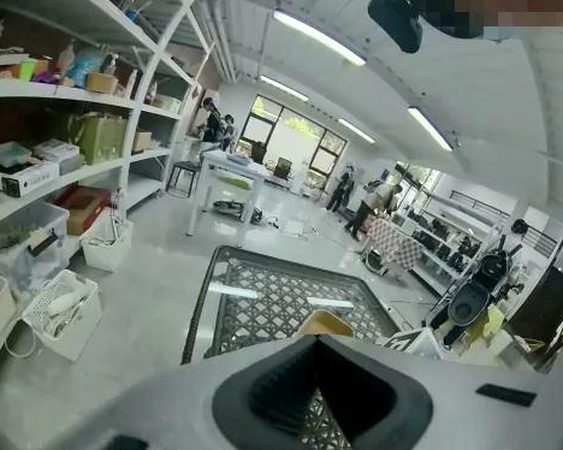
distance from camera to the container at (325, 326): 0.4 m
depth at point (455, 238): 2.7 m
